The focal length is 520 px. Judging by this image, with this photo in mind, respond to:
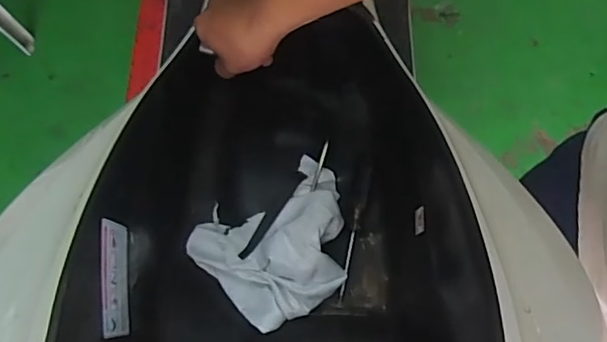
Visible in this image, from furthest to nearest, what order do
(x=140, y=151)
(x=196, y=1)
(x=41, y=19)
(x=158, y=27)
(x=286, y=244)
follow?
1. (x=41, y=19)
2. (x=158, y=27)
3. (x=196, y=1)
4. (x=140, y=151)
5. (x=286, y=244)

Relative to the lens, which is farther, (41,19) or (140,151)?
(41,19)

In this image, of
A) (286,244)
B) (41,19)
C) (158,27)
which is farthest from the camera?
(41,19)

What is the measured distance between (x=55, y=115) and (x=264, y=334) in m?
1.048

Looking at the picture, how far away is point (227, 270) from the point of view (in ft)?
1.939

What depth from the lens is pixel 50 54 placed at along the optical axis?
1411 mm

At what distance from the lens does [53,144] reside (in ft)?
4.348

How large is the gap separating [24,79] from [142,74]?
1.177ft

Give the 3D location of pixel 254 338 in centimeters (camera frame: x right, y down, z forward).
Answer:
(-5.2, 17.7, 55.3)

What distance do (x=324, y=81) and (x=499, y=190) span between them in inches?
12.81

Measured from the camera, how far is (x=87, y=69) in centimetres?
144.1

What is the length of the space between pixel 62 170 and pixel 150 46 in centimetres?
89.1

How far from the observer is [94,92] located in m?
1.429

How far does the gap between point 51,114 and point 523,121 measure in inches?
49.60

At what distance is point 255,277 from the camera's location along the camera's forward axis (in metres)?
0.582

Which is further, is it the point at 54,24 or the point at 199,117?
the point at 54,24

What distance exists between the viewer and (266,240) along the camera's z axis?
1.936 feet

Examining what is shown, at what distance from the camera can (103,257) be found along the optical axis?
42.0cm

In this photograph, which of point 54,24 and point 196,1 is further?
point 54,24

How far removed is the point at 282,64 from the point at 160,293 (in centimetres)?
32.1

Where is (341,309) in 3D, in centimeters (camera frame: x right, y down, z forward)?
(4.4, 16.1, 60.8)

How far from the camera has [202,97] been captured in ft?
2.195

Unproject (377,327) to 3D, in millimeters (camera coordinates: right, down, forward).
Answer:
(84, 177, 592)
